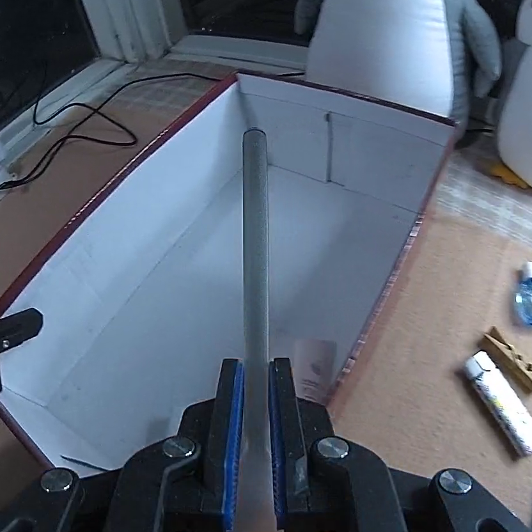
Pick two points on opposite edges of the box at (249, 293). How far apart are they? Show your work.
True span ≈ 20.4 cm
Opposite edges: (117, 174), (343, 378)
Apparent span = sqrt((343 - 117)^2 + (378 - 174)^2) = 304 px
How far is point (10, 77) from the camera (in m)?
0.456
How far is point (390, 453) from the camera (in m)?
0.220
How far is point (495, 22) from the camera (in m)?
0.309
